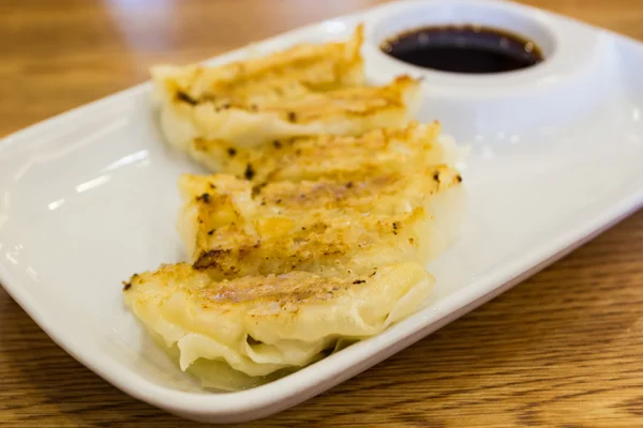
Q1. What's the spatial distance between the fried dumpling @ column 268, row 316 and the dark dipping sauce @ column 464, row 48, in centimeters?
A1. 18.8 centimeters

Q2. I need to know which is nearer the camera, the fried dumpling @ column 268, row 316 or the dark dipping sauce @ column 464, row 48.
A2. The fried dumpling

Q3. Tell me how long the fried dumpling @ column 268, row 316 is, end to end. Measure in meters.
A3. 0.070 meters

